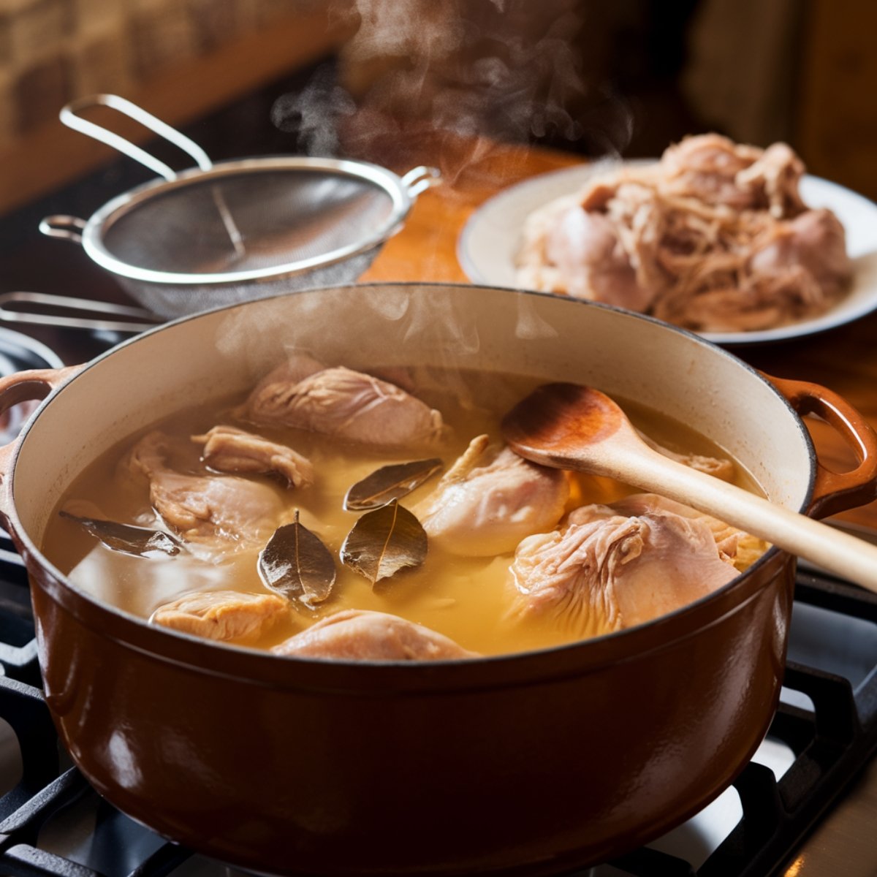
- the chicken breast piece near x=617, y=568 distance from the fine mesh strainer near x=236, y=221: 48 centimetres
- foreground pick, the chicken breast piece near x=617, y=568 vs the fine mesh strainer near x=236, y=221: The chicken breast piece
